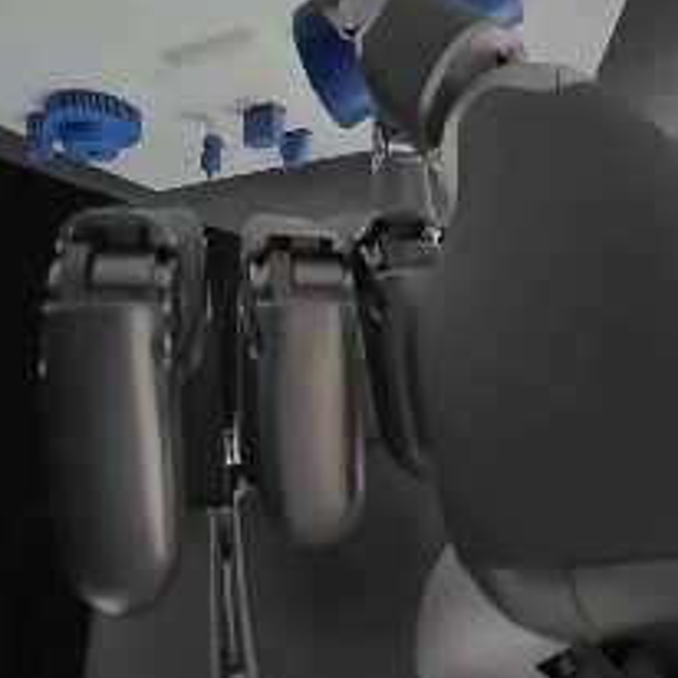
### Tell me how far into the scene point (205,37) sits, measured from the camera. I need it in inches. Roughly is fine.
Maybe 7 in.

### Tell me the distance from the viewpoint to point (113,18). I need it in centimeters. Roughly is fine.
The depth is 16 cm.

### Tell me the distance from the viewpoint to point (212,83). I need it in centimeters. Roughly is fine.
Around 22 cm.

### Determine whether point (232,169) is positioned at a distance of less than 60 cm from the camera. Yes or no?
Yes.

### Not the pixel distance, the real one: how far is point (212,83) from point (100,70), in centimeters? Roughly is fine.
That's roughly 6 cm.

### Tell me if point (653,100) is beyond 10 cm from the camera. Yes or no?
Yes.

